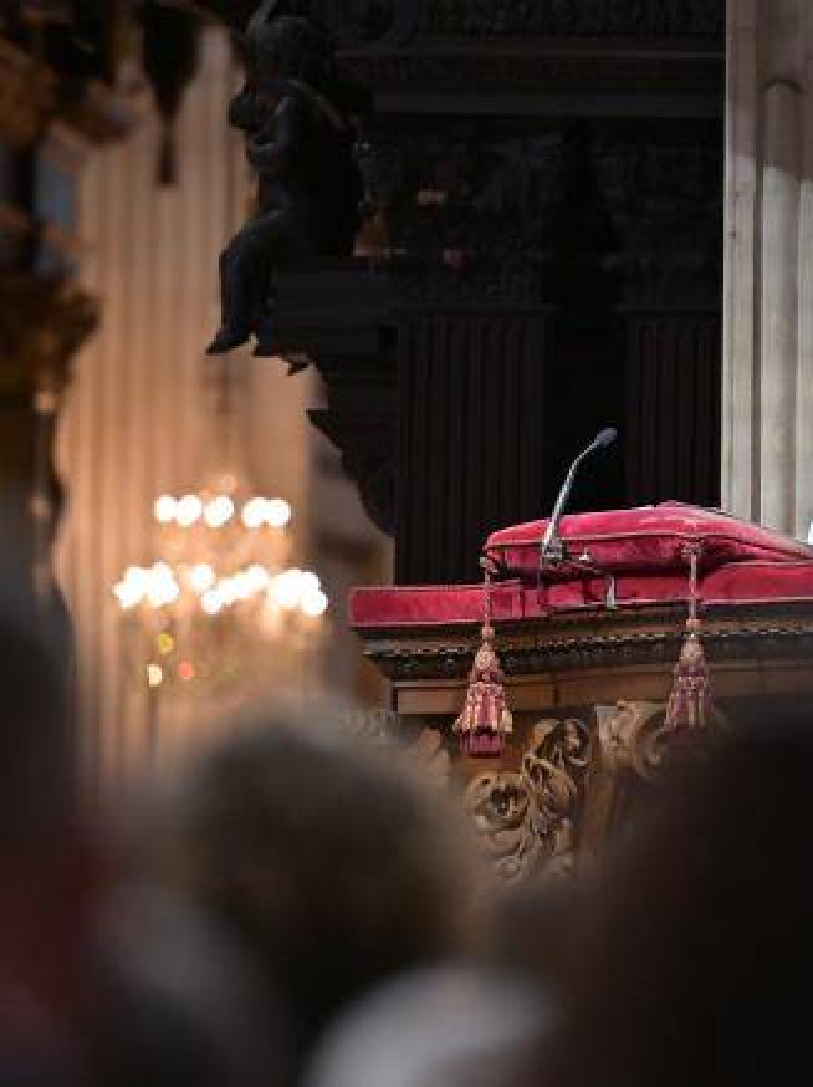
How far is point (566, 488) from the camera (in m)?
11.512
